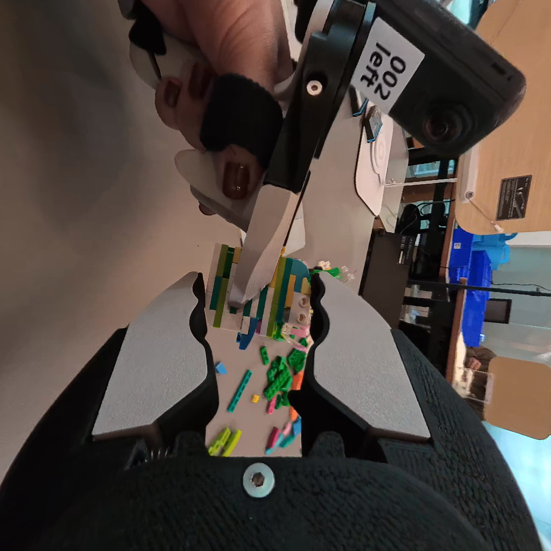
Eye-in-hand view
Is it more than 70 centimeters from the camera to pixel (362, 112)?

Nope

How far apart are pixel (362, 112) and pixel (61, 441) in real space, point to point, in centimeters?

59.2 centimeters

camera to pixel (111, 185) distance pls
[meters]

0.175 meters

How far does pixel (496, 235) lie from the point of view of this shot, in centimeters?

187.1 centimeters

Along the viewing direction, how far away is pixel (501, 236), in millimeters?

1867 millimeters

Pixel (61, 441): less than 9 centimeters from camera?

Yep

